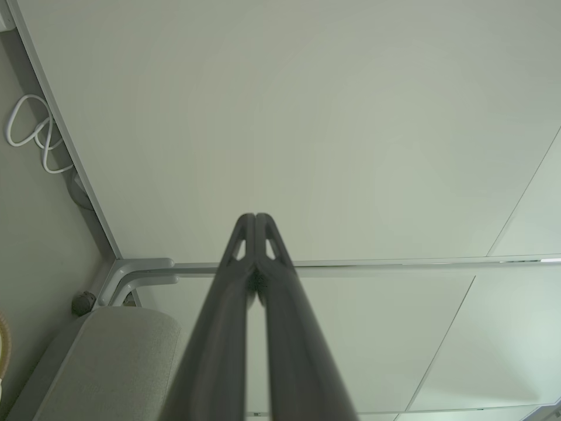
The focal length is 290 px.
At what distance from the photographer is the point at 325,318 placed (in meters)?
1.068

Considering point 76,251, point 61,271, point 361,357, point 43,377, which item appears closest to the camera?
point 43,377

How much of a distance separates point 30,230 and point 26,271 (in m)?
0.094

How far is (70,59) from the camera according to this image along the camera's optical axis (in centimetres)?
54.6

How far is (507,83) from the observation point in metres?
0.619

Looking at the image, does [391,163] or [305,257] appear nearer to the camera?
[391,163]

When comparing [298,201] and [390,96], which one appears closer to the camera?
[390,96]

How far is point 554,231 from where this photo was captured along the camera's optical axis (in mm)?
874

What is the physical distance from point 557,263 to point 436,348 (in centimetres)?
54.7

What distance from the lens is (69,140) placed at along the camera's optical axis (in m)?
0.649

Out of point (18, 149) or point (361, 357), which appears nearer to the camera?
point (18, 149)

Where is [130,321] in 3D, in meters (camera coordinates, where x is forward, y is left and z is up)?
(0.649, 0.351, -0.260)

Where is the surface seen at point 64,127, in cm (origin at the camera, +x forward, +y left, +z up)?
(63.0, 51.1, 19.8)

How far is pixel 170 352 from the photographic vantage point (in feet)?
2.029

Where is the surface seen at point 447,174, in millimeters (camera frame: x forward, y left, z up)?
(753, -431, 93)

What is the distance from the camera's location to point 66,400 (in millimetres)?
493

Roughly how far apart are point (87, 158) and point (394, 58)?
2.459ft

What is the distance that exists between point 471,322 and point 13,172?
1477 millimetres

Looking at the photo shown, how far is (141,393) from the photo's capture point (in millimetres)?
524

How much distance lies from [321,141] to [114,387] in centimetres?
67.1

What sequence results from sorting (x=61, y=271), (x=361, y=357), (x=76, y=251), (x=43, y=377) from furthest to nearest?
(x=361, y=357) → (x=76, y=251) → (x=61, y=271) → (x=43, y=377)

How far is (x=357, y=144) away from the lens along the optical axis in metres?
0.696

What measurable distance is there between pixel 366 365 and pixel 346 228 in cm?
77.8
